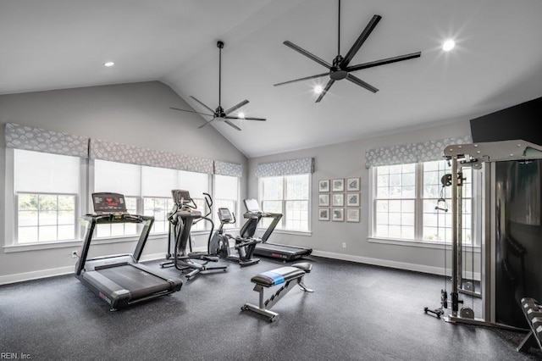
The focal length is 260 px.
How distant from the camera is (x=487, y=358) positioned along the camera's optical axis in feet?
8.27

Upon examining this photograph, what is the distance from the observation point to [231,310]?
3557 mm

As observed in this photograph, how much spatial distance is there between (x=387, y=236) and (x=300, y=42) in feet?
15.0

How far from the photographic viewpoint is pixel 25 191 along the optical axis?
475 centimetres

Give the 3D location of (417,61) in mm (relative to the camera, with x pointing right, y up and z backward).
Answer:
(2379, 1926, -4285)

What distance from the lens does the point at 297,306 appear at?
3.71m

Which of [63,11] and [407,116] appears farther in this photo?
[407,116]

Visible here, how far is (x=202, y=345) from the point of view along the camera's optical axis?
8.84 feet

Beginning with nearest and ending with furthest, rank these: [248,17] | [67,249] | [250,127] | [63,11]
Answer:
[63,11]
[248,17]
[67,249]
[250,127]

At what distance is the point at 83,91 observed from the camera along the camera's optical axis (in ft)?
17.9

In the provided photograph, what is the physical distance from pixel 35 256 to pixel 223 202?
4.52m

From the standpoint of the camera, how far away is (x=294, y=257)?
645 cm

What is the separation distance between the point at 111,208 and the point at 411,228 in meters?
6.07

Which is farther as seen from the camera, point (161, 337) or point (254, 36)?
point (254, 36)

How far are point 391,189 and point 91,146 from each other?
660 cm

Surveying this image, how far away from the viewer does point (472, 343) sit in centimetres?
279

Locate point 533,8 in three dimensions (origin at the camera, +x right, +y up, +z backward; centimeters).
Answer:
(316, 207, -319)

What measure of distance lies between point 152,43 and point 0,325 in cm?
436

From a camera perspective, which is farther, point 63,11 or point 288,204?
point 288,204

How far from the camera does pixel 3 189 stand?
4.52 m

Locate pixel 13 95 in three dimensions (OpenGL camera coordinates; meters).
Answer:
(-4.52, 1.50, -4.66)

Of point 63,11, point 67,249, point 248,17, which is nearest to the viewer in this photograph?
point 63,11

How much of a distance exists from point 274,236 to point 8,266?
5917 mm
